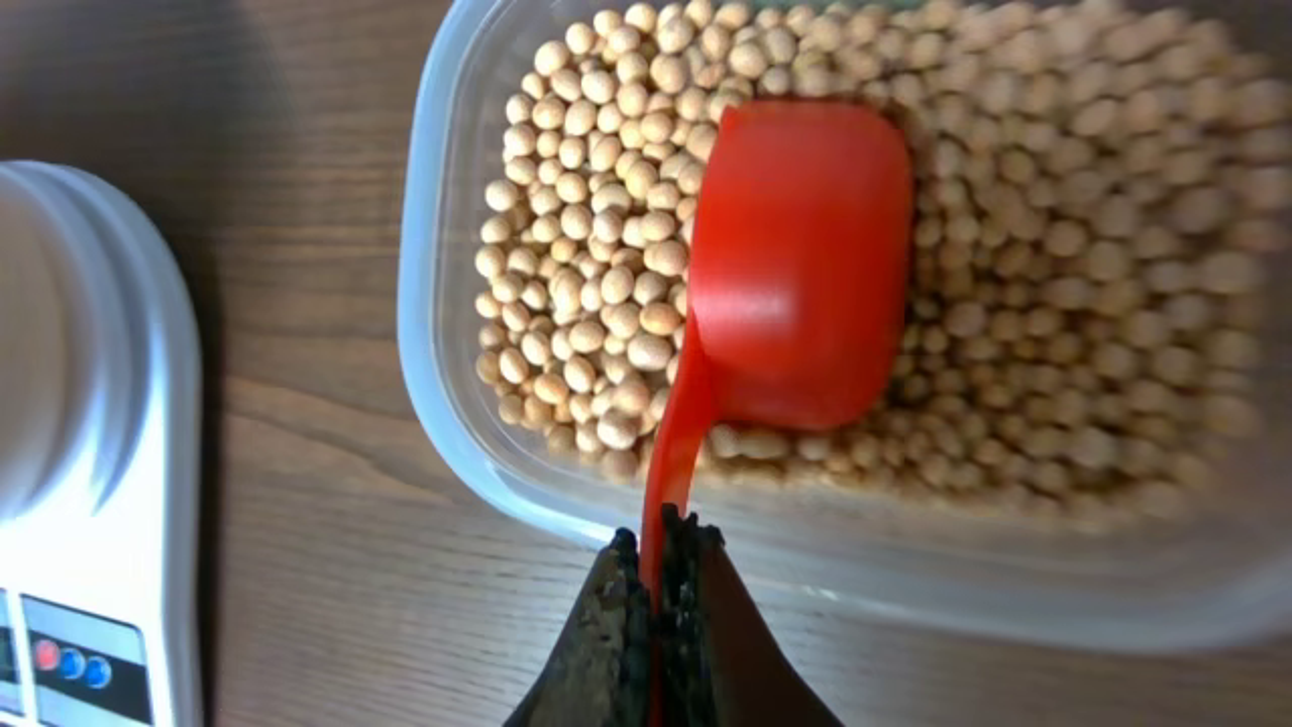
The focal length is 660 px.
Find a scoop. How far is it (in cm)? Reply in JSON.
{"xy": [796, 291], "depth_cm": 10.6}
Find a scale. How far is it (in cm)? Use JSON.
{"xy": [101, 376], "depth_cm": 20.8}
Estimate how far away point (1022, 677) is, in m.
0.16
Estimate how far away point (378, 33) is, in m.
0.21
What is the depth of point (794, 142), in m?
0.11
